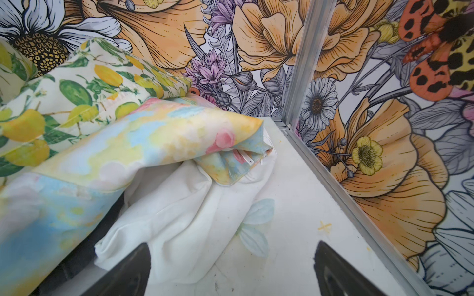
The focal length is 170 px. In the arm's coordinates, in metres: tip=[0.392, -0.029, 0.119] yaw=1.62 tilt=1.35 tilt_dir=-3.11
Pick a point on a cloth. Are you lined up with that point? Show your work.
Cloth: pixel (179, 223)
Spot straight below the gripper: below the image
Error right in the image ~ -0.050 m
Error up in the image ~ 0.051 m
Image right, in the arm's axes = (cos(yaw), sin(yaw)) = (cos(1.62), sin(1.62)) = (-0.049, 0.999)
Image up, in the arm's axes = (-sin(yaw), cos(yaw)) = (-0.999, -0.049)
Move = error right * image right + error up * image up = -0.050 * (-0.049, 0.999) + 0.051 * (-0.999, -0.049) = (-0.048, -0.052) m
Goal = tip + move = (0.392, -0.029) + (-0.048, -0.052) = (0.344, -0.081) m
Length of the move = sqrt((-0.048)**2 + (-0.052)**2) = 0.071 m
Lined up (within 0.02 m)? 0.071 >= 0.02, so no
